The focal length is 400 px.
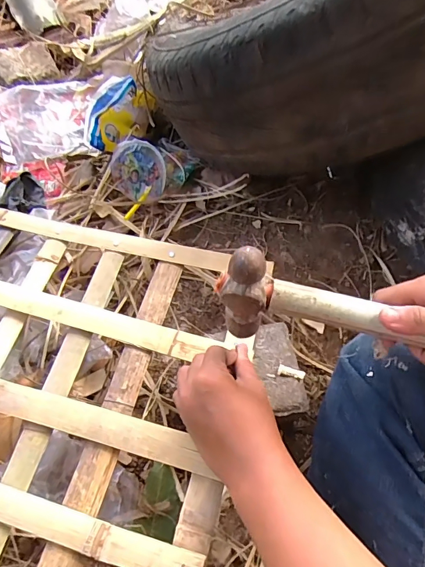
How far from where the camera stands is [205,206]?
626mm

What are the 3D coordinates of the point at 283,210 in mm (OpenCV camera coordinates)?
(111, -115, 629)

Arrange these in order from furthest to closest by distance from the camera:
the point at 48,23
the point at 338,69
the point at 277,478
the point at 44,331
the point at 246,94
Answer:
the point at 48,23 > the point at 44,331 > the point at 246,94 > the point at 338,69 > the point at 277,478

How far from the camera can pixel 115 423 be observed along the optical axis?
14.80 inches

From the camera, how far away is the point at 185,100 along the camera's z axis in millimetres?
499

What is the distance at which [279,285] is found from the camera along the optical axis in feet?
1.003

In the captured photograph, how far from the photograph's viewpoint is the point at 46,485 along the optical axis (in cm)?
39.9

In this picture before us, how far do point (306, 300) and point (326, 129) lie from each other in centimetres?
21.4

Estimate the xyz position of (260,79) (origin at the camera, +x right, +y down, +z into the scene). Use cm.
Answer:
(4.8, -20.6, 40.5)

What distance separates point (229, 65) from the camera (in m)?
0.413

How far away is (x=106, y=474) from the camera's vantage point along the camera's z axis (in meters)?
0.364

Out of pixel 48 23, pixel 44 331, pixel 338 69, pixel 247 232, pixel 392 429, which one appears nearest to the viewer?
pixel 392 429

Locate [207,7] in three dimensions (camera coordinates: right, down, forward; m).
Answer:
(-0.007, -0.414, 0.603)

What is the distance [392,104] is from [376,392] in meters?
0.274

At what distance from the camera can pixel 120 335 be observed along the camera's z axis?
0.431 m

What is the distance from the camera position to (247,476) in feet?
0.975

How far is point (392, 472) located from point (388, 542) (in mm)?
50

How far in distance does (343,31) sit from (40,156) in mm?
535

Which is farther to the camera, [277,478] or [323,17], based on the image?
[323,17]

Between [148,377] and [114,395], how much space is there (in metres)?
0.078

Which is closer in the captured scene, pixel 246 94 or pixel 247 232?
pixel 246 94

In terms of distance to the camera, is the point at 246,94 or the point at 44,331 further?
the point at 44,331

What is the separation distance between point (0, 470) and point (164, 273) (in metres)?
0.257
